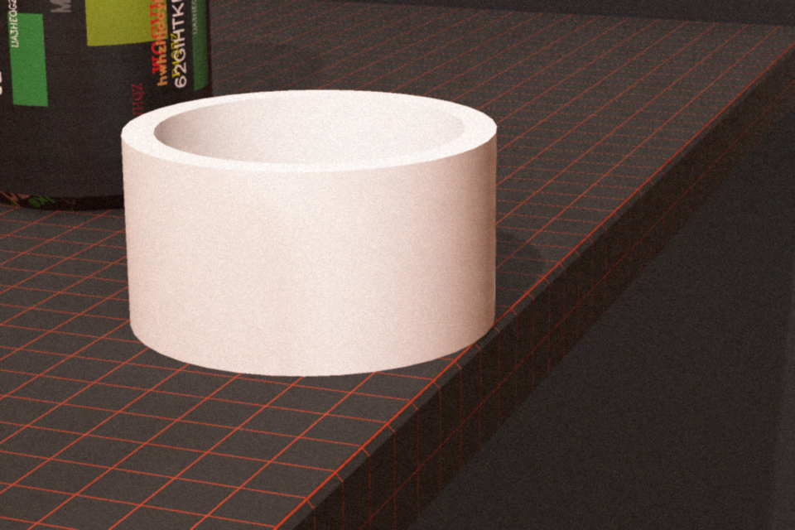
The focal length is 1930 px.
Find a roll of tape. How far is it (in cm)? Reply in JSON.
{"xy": [310, 230], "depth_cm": 43.1}
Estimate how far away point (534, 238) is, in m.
0.550
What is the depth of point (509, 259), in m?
0.530
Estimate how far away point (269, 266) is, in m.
0.434
